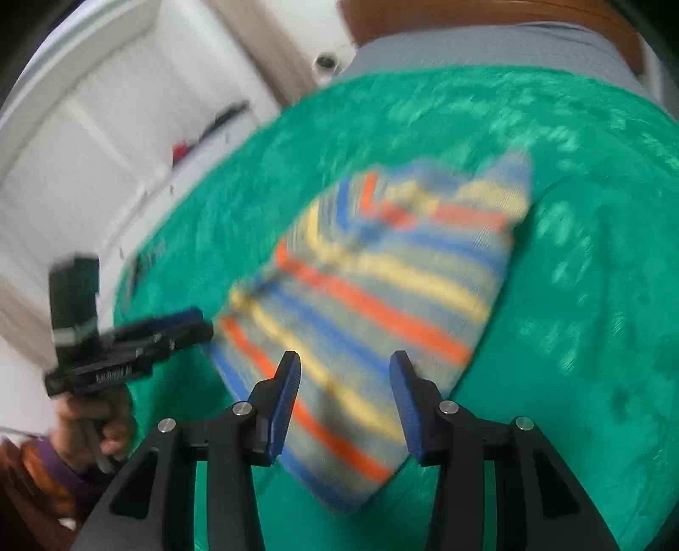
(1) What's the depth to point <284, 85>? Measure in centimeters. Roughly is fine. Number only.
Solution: 161
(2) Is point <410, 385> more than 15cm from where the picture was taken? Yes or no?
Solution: no
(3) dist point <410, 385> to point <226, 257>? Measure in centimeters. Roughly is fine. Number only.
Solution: 30
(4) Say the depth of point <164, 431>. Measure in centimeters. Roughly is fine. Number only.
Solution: 6
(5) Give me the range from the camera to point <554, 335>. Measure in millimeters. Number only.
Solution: 115
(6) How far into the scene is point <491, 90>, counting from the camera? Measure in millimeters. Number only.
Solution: 333
